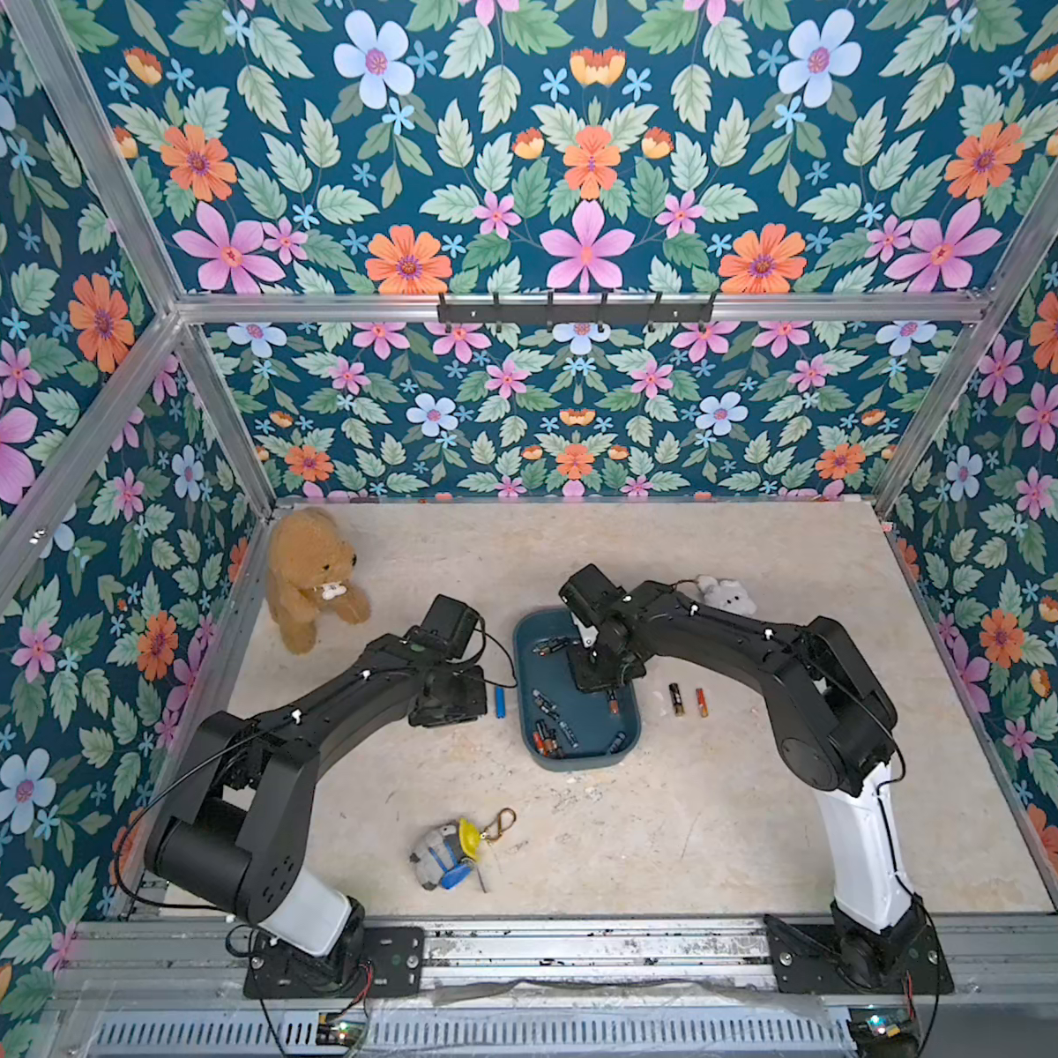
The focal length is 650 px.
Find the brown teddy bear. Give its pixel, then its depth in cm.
(310, 564), 91.1 cm
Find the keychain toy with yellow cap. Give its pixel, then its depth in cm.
(443, 854), 78.6 cm
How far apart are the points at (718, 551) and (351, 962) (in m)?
0.829
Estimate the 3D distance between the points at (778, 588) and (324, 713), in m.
0.824
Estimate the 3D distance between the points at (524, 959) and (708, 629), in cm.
46.1
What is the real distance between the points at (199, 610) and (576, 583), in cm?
66.3
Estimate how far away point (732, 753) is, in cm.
92.3
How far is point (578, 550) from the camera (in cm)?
115.8
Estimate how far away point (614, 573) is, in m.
1.129
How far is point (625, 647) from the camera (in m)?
0.752
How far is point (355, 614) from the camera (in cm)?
104.4
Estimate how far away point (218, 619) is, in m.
1.118
